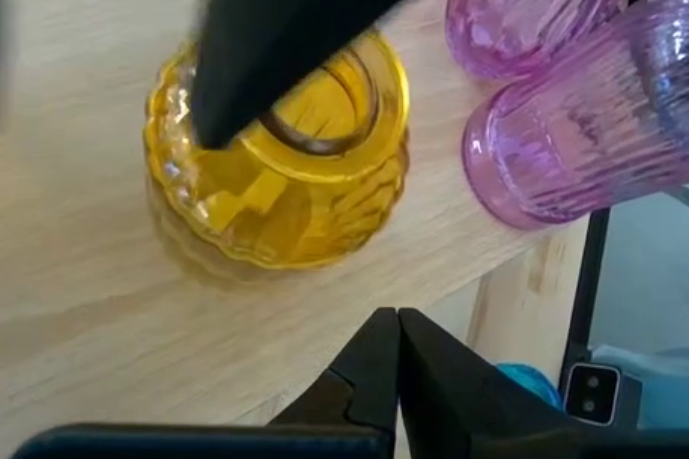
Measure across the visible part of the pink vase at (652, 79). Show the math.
Actual span ≈ 5.9 cm
Edges: (630, 7), (684, 182)
Apparent span = √((684 - 630)² + (182 - 7)²) = 183 px
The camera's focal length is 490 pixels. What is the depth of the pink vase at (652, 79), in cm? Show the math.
Depth = focal length · actual span / apparent span = 490 · 5.9 / 183 = 15.8 cm
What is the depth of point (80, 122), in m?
0.161
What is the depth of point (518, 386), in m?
0.069
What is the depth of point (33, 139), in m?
0.155
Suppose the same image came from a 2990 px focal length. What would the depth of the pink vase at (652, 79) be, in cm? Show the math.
Depth = focal length · actual span / apparent span = 2990 · 5.9 / 183 = 96.4 cm
